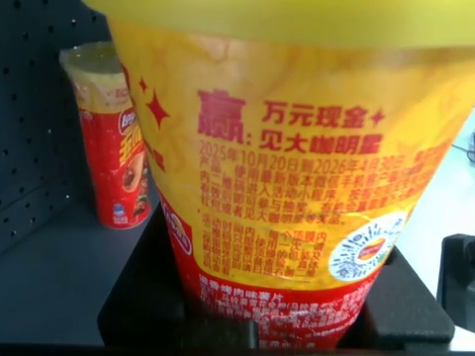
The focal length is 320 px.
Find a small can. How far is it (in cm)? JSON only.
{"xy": [111, 149], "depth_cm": 30.4}
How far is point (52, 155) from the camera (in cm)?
34.1
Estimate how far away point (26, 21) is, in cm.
26.2
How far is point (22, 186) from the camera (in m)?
0.321
